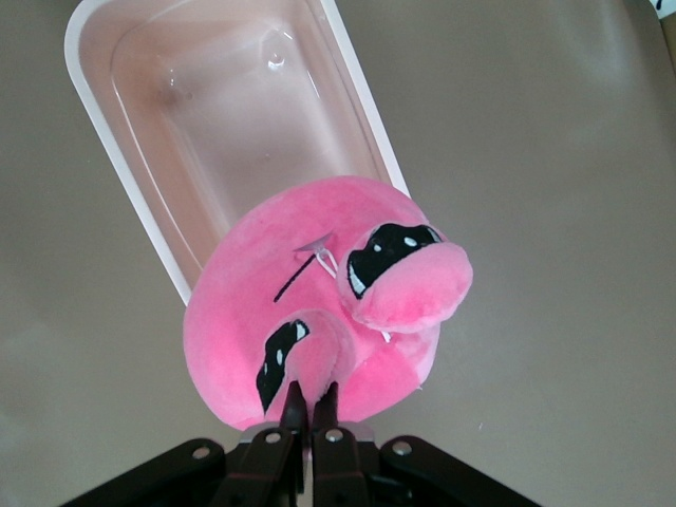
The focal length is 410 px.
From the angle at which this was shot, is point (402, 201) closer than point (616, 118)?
Yes

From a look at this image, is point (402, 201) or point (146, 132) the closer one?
point (402, 201)

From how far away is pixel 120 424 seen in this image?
0.551 meters

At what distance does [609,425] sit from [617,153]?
393mm

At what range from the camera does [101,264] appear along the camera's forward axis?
516 mm

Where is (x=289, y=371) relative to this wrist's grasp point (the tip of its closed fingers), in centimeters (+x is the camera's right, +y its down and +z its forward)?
(-1.0, -1.3, 0.1)

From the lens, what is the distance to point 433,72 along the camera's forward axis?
50.4cm

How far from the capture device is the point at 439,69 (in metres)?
0.504

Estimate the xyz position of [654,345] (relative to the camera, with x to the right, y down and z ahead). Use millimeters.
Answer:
(453, 131, 584)

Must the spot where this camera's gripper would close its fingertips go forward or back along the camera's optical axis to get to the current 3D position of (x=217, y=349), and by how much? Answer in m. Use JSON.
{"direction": "forward", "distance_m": 0.037}

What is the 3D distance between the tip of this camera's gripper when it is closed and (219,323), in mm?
70

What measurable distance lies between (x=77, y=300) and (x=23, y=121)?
0.224 meters

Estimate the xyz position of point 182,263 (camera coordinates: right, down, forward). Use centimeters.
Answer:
(-15.4, 0.8, 39.7)

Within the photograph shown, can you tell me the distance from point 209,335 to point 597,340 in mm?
576

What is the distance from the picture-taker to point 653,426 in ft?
1.984

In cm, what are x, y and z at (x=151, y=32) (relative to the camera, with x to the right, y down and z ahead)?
(-19.1, -22.5, 40.9)

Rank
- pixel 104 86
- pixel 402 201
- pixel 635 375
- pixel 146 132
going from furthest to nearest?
pixel 635 375 → pixel 146 132 → pixel 104 86 → pixel 402 201

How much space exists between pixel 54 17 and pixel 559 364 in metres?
0.783

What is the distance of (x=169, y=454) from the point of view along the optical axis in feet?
0.358

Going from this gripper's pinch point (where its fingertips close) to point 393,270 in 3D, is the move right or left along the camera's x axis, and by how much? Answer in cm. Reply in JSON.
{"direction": "right", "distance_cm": 3.4}

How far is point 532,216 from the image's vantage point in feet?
1.780

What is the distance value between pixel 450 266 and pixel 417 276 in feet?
0.049

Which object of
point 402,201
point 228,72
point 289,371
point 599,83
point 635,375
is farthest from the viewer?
point 635,375

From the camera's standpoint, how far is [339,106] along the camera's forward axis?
0.482m

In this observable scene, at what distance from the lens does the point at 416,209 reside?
216mm

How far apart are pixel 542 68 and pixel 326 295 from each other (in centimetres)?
48.4

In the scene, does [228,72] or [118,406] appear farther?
[118,406]
